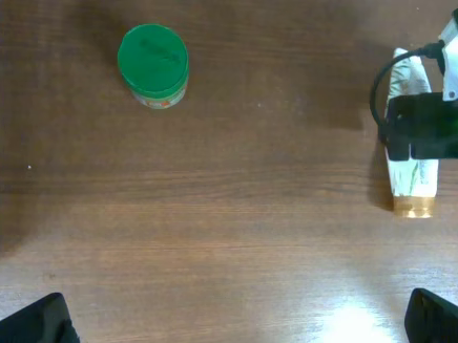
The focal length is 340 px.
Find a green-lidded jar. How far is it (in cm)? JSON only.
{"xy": [151, 52], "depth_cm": 32.2}
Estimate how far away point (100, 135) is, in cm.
39.7
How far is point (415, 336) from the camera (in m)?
0.091
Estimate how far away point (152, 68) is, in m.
0.323
